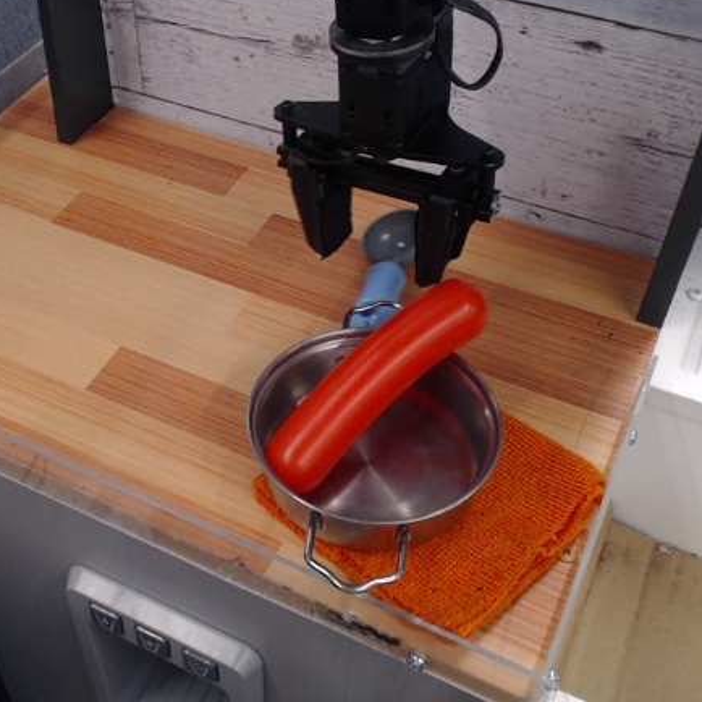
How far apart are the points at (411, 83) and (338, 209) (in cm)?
8.4
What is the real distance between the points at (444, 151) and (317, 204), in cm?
6.5
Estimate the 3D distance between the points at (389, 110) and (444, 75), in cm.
3.8
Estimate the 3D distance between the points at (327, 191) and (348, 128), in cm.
4.1
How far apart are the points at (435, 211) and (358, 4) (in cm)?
8.7
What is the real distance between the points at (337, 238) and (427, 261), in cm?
5.6
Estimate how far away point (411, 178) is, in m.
0.409
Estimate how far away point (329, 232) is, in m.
0.449
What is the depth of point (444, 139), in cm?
39.5
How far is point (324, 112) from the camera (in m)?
0.421
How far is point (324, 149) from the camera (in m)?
0.428
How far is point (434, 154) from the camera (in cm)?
38.8
